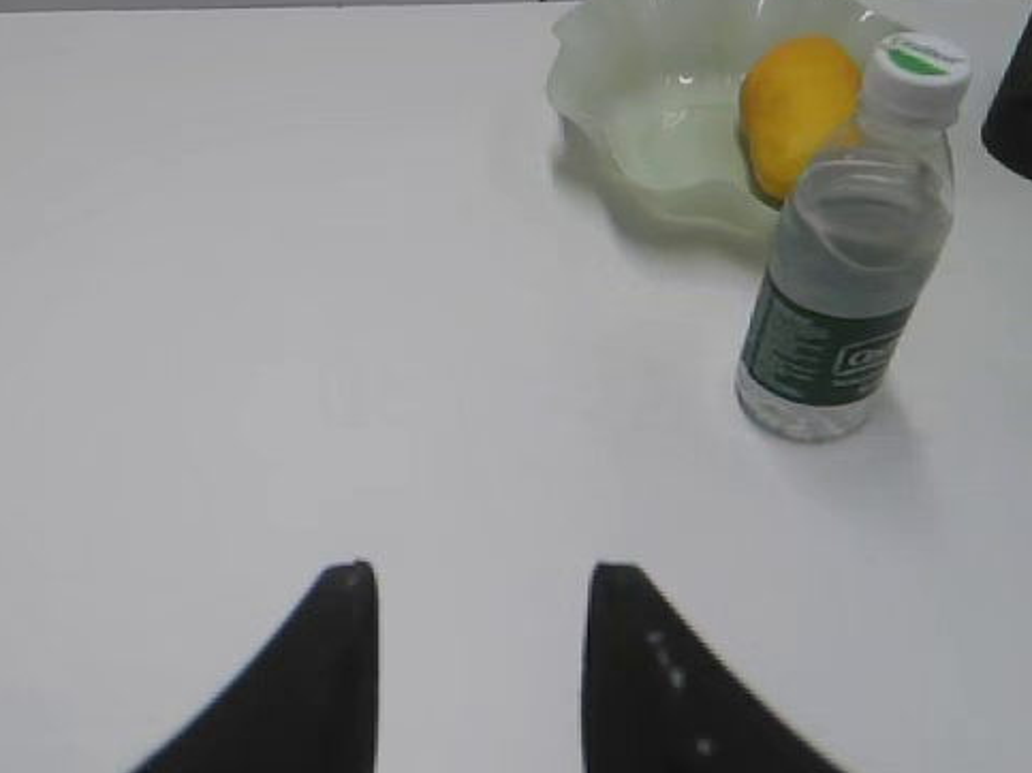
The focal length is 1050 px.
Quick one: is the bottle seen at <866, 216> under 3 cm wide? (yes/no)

No

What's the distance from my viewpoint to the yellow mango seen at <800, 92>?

0.538 m or so.

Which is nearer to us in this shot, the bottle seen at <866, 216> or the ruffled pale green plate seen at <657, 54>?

The bottle is nearer.

